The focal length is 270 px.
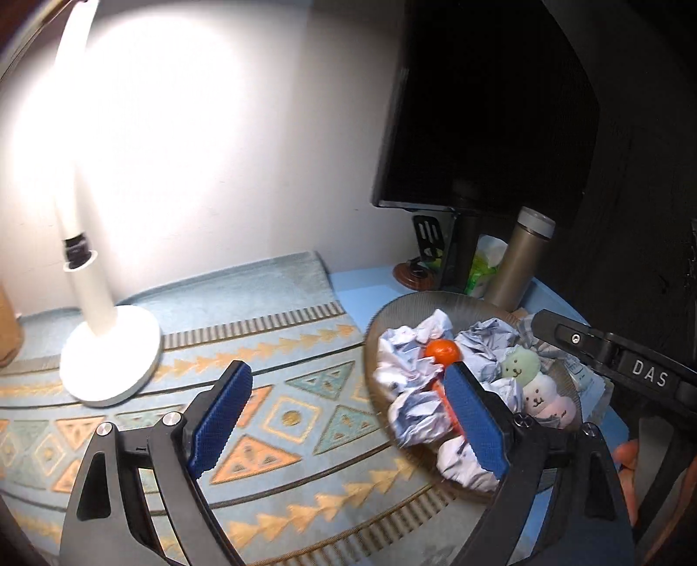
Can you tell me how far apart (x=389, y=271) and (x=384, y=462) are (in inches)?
14.34

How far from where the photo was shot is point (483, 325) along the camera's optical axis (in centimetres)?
29.6

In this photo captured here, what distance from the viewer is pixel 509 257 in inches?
15.90

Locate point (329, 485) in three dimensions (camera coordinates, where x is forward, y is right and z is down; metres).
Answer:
(0.187, -0.014, 0.170)

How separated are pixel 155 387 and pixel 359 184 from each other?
39.7cm

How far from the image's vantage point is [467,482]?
153 millimetres

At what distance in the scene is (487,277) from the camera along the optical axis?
0.46 meters

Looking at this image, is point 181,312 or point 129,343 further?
point 181,312

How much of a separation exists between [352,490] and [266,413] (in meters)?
0.11

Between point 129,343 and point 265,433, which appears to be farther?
point 129,343

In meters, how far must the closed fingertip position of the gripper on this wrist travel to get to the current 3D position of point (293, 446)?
0.15

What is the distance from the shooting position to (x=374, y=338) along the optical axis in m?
0.25

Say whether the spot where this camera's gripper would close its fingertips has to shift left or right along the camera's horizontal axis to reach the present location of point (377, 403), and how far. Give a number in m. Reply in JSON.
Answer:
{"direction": "right", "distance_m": 0.025}

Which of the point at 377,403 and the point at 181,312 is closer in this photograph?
the point at 377,403

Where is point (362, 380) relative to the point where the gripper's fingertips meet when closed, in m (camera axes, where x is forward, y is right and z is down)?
(0.163, 0.020, 0.069)

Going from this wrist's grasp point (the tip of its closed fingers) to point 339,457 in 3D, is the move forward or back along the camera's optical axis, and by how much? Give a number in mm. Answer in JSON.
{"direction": "forward", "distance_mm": 82}

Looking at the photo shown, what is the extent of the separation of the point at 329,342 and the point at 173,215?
266mm

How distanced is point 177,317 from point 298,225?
0.22m

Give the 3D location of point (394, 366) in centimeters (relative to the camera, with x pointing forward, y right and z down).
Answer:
(23.2, 4.5, 6.9)

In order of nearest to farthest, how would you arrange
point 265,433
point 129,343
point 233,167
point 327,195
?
point 265,433
point 129,343
point 233,167
point 327,195

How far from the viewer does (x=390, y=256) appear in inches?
20.40

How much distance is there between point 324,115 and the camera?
306 millimetres

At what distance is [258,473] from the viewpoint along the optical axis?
18.4 centimetres

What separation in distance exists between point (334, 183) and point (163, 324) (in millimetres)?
317

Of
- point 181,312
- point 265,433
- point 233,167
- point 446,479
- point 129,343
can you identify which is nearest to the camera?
point 446,479

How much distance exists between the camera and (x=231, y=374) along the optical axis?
98 millimetres

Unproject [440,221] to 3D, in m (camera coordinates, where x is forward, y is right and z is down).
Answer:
(0.484, 0.185, -0.132)
